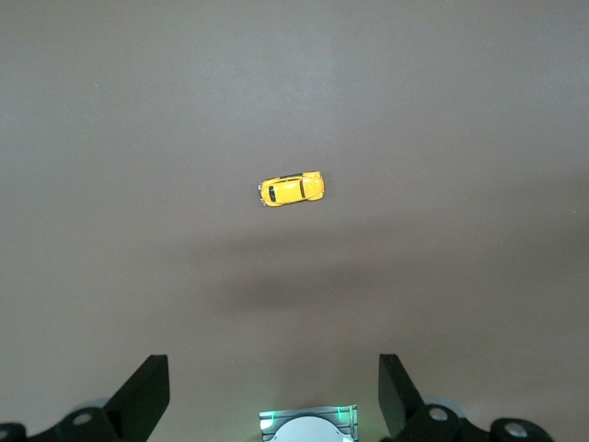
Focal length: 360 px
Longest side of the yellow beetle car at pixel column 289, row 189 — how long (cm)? 10.6
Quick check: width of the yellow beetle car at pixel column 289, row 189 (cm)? 4.4
